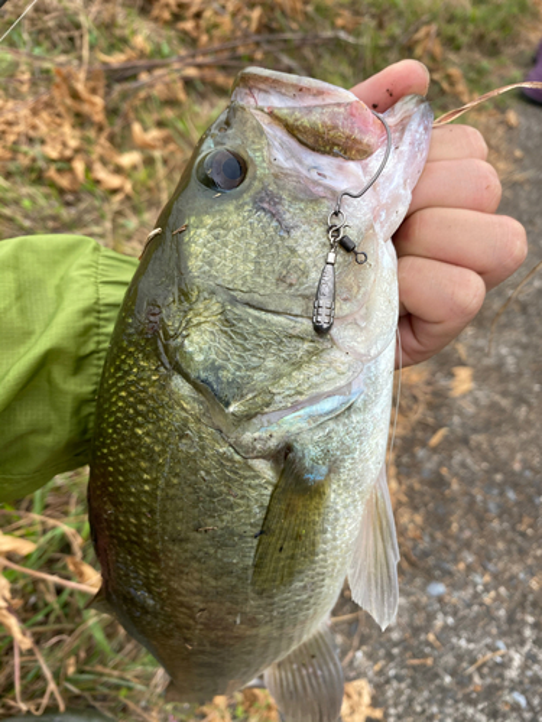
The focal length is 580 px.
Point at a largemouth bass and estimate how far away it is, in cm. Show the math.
Location: (257, 397)
Opposite edges: (217, 692), (298, 80)
Apparent size = sqrt((298 - 217)^2 + (692 - 80)^2) = 617 px
Actual size ≈ 22.0 cm
Depth = focal length * actual size / apparent size = 580 * 22.0 / 617 = 20.7 cm
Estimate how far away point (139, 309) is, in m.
0.213
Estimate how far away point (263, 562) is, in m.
0.216
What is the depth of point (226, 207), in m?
0.200
